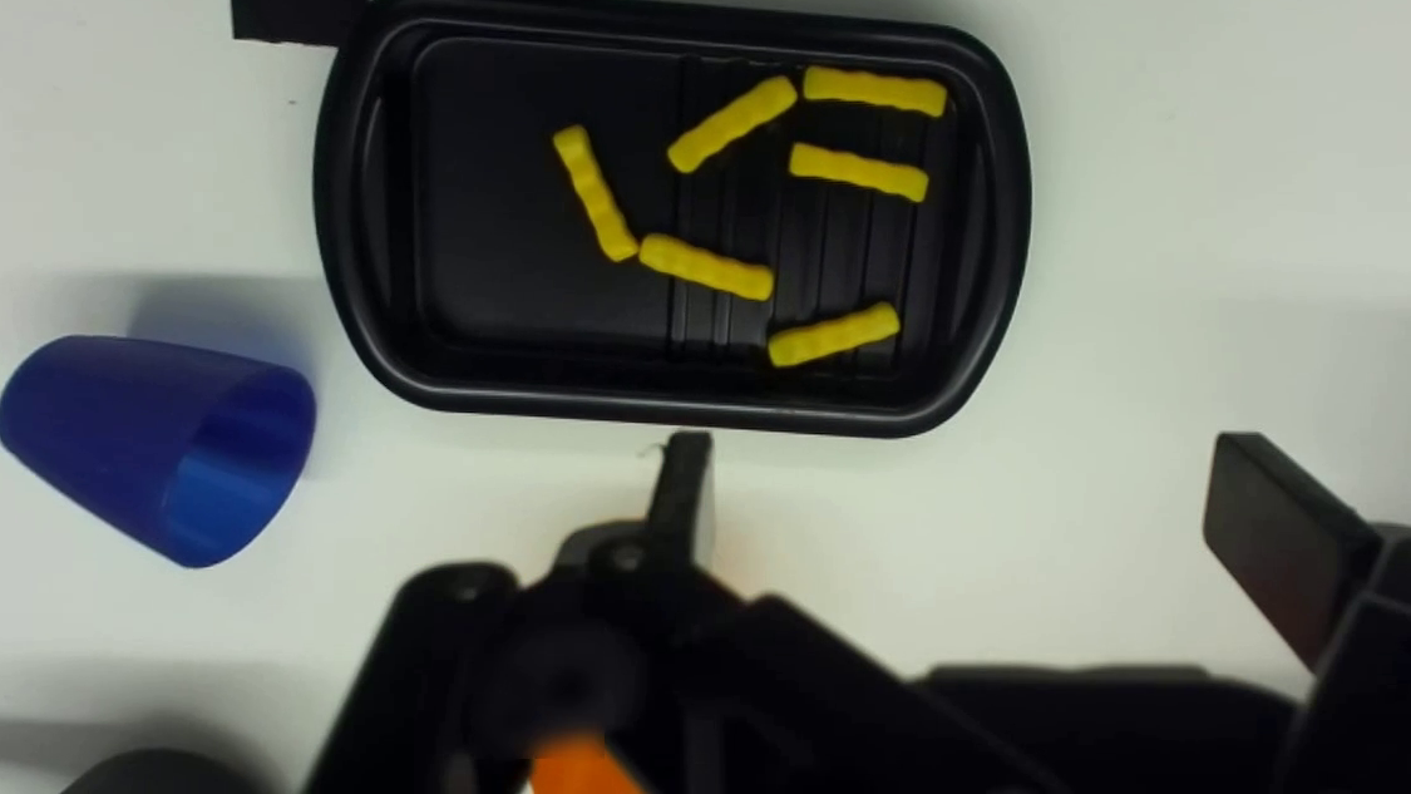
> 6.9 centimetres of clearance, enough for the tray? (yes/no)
no
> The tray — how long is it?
I'd guess 26.2 centimetres.
